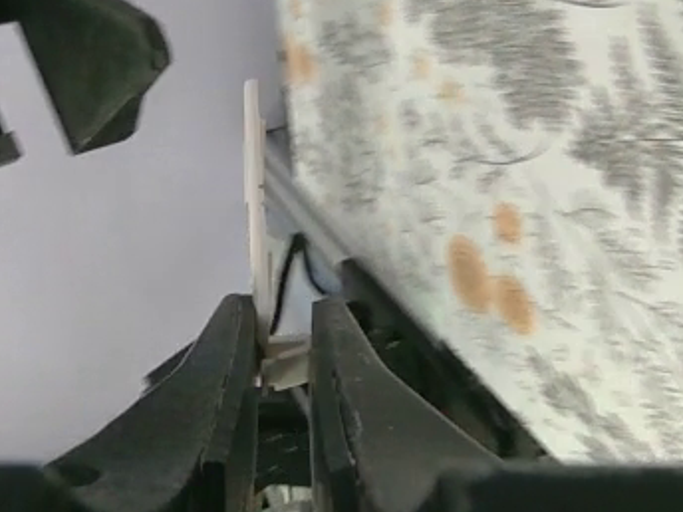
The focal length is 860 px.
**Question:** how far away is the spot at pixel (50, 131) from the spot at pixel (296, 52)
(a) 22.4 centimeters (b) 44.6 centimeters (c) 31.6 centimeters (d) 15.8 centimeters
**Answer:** a

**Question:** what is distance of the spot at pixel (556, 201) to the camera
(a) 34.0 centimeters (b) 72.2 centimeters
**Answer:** a

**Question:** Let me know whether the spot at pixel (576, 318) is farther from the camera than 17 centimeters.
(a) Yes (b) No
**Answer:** a

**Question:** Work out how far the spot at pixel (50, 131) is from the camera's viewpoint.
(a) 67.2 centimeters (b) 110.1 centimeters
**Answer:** a

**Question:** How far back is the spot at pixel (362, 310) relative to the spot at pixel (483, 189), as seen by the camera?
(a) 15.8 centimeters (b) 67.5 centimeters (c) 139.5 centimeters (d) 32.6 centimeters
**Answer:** a

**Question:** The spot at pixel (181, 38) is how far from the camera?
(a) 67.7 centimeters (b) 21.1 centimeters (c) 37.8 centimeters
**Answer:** a

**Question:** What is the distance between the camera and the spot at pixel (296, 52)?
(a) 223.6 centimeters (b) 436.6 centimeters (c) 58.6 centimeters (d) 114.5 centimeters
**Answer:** c

